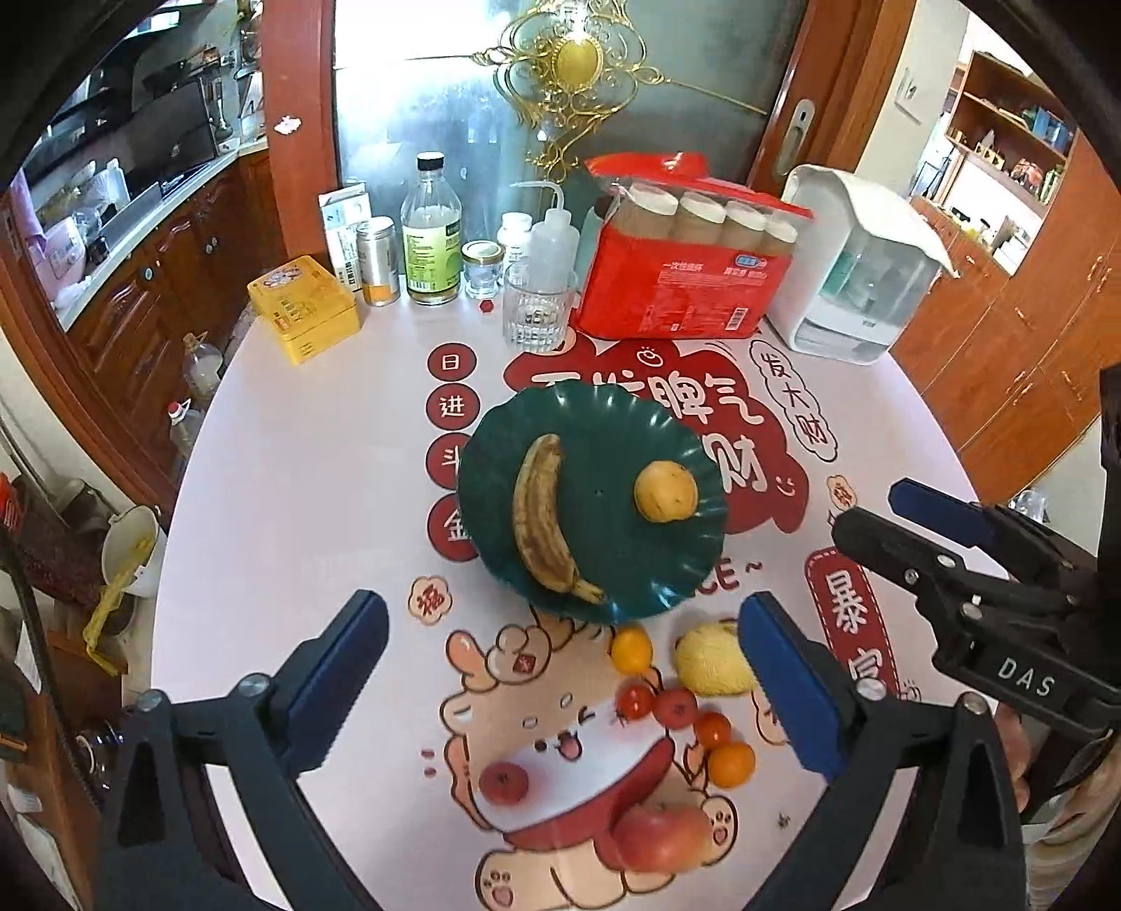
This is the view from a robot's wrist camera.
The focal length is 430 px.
Which object has the greater depth, the small red fruit at (675, 706) or the green plate?
Answer: The green plate.
Say how far the yellow fruit at (663, 488) is from the green plate at (648, 567).
Answer: ~2.7 in.
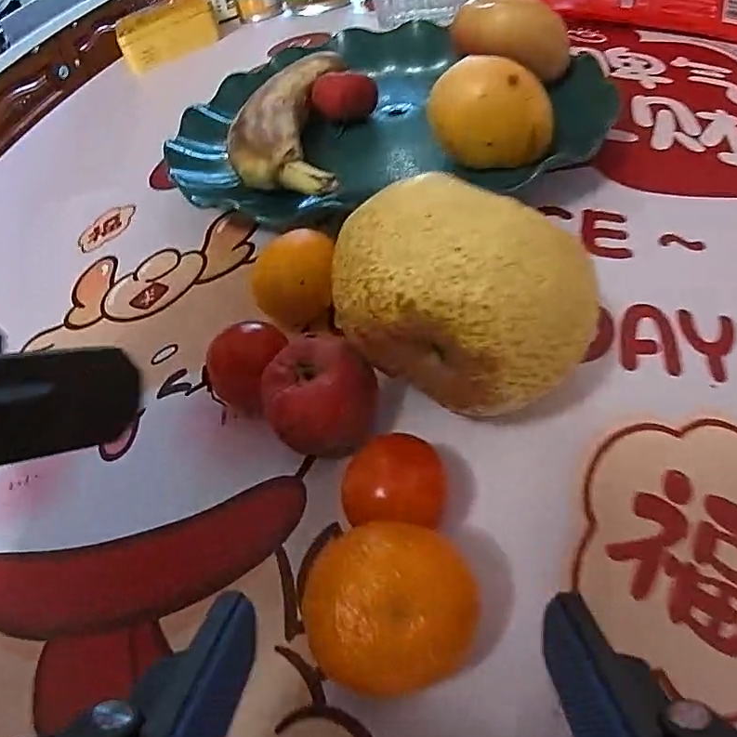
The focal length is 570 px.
Which object has the greater depth, the small red fruit at (239, 352) or the dark green scalloped plate?
Answer: The dark green scalloped plate.
Say how far the small red fruit at (239, 352) is from the orange at (388, 591).
Answer: ~3.8 in.
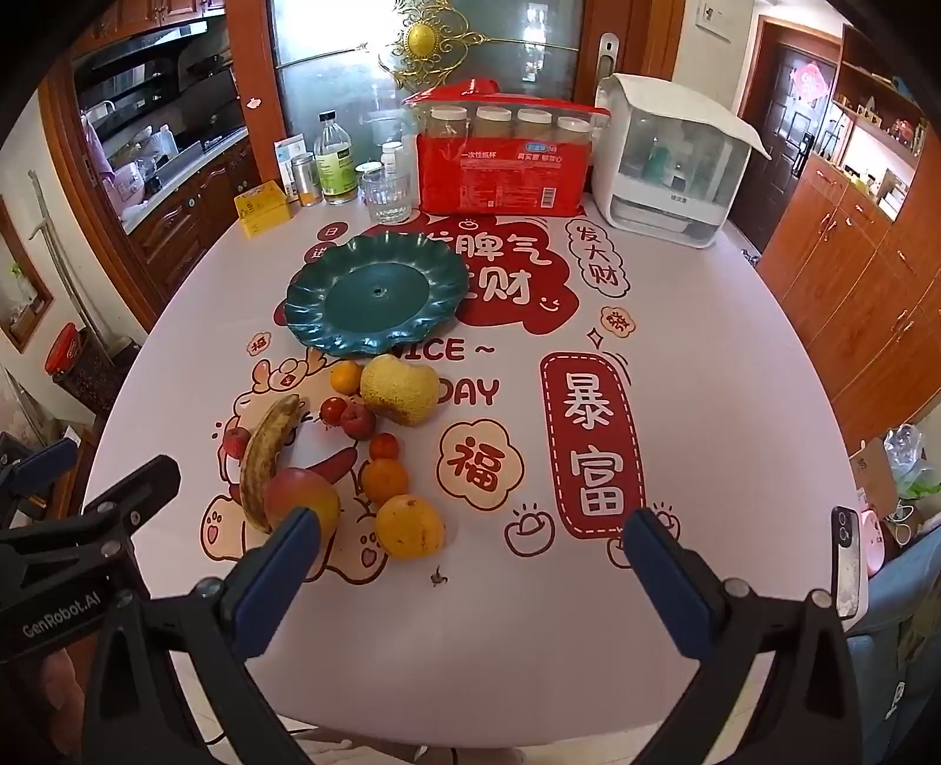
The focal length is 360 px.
Which object has the greater depth, the dark green plate or the apple at (357, 421)?
Answer: The dark green plate.
Say how far the dark green plate at (374, 293) is from the yellow pear at (400, 391).
Answer: ~8.1 in.
